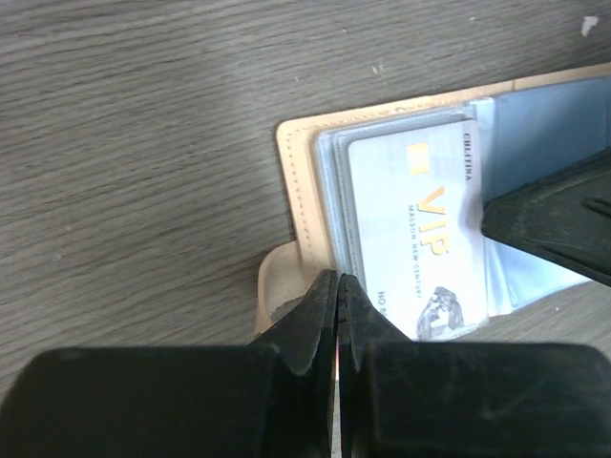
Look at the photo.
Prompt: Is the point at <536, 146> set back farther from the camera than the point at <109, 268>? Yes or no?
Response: Yes.

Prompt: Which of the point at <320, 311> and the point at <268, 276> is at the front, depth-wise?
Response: The point at <320, 311>.

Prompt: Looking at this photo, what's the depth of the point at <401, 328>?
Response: 16.8 centimeters.

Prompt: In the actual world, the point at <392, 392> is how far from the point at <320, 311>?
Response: 7.3 centimeters.

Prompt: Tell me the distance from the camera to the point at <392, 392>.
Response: 3.1 centimeters.

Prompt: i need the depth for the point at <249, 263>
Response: 14.8 centimeters.

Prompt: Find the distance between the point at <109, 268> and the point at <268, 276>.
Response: 5.1 centimeters.

